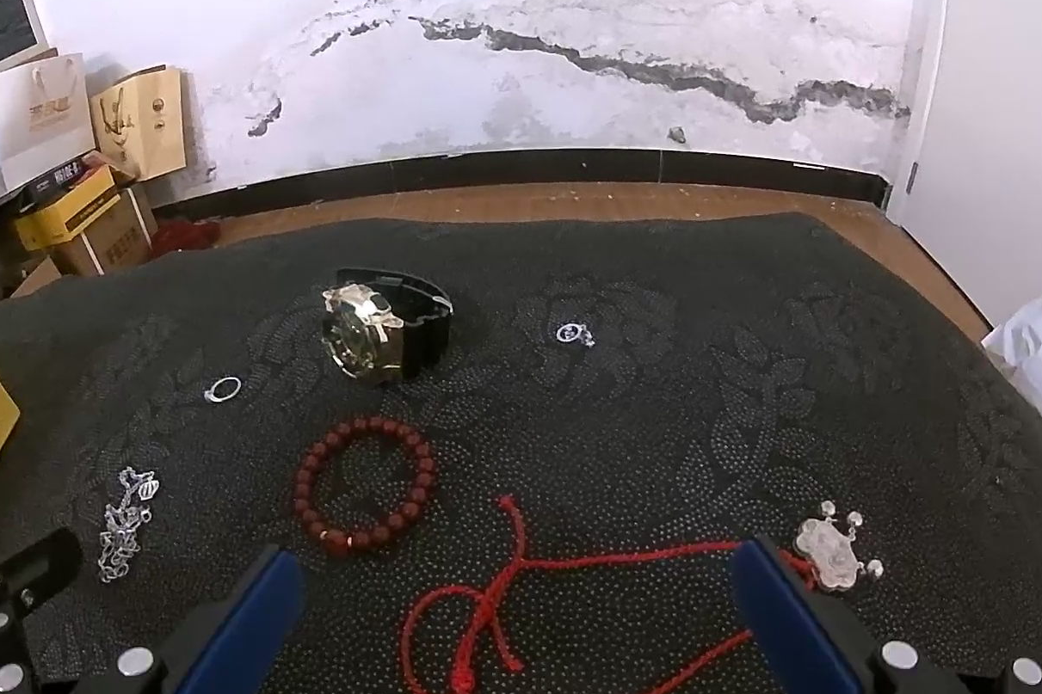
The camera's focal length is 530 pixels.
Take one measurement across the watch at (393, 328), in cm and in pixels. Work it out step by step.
True size ≈ 6.3 cm
Endpoints: (323, 321), (449, 335)
Apparent size = √((449 - 323)² + (335 - 321)²) = 127 px
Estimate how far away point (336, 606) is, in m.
0.177
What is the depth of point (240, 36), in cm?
108.0
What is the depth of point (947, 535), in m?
0.173
